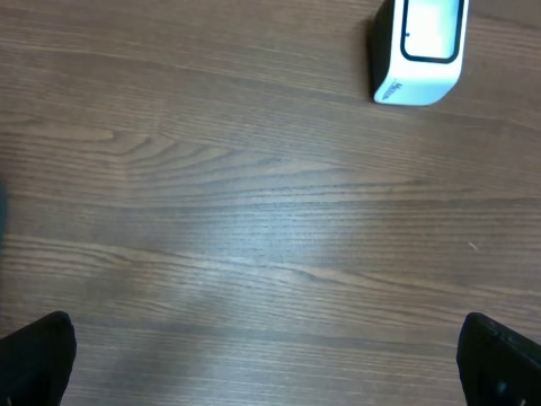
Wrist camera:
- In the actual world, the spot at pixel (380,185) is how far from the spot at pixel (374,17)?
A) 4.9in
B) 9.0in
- B) 9.0in
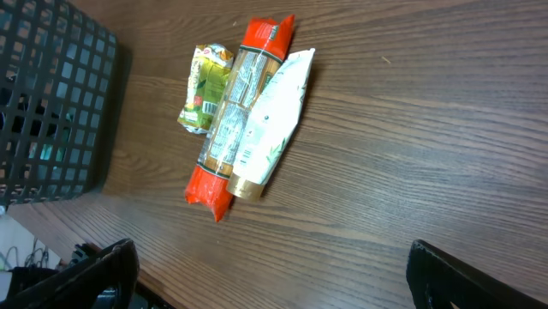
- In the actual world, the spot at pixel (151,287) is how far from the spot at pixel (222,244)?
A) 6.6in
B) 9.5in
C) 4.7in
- A) 6.6in
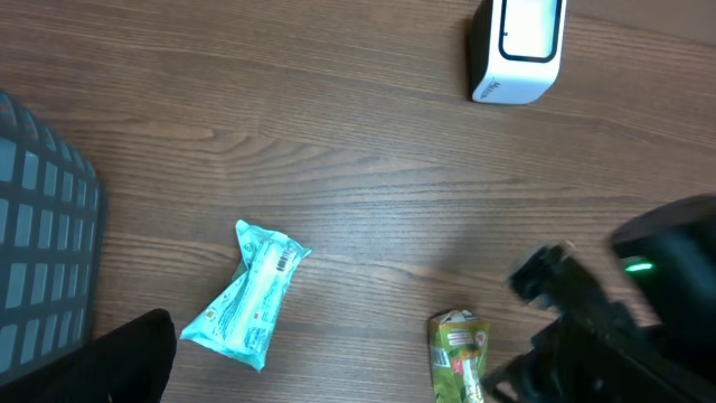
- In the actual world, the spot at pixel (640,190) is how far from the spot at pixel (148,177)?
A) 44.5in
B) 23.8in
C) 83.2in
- B) 23.8in
